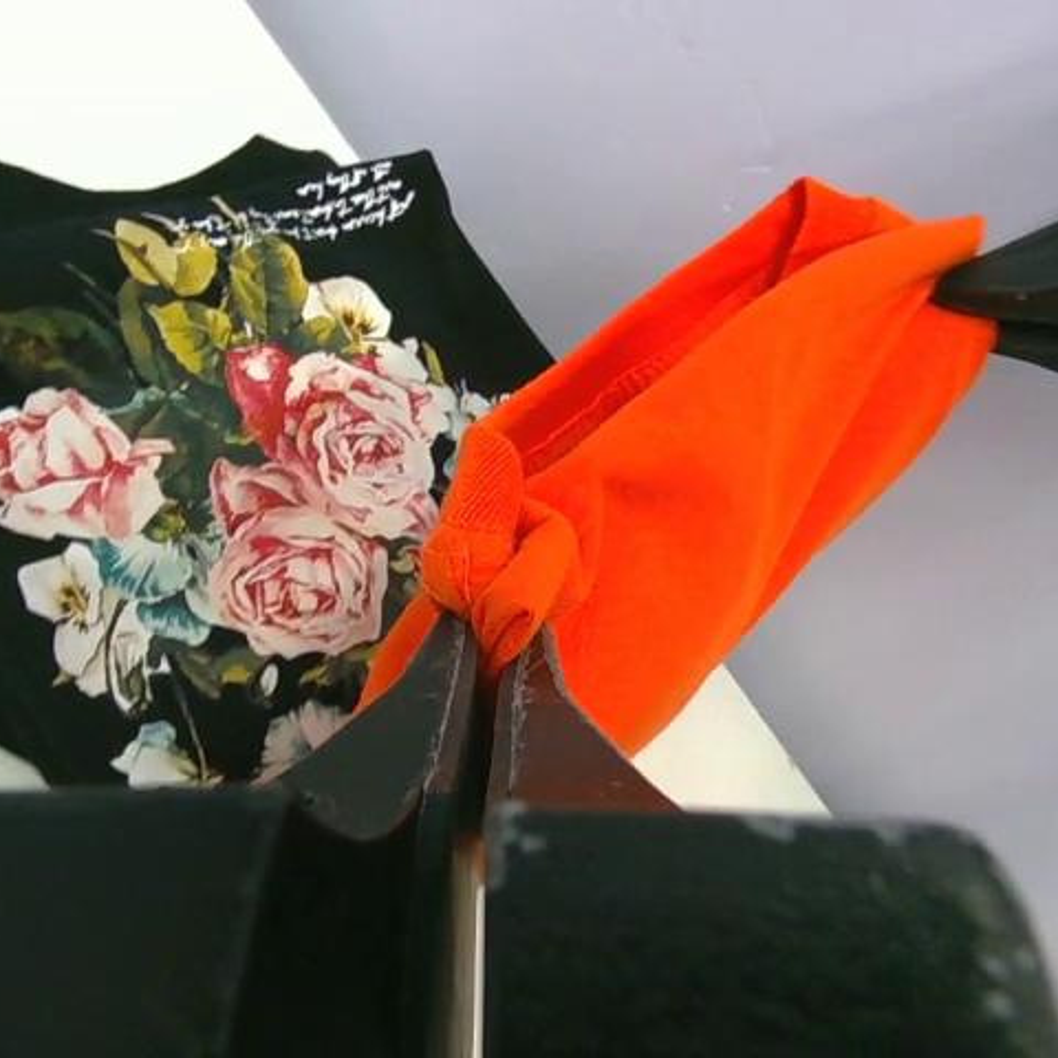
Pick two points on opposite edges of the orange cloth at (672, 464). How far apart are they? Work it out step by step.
True size ≈ 7.7 cm
Edge pixels: (562, 361), (793, 576)
Apparent size = sqrt((793 - 562)^2 + (576 - 361)^2) = 316 px
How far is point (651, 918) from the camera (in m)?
0.030
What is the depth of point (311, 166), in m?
0.375
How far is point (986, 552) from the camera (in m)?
0.374
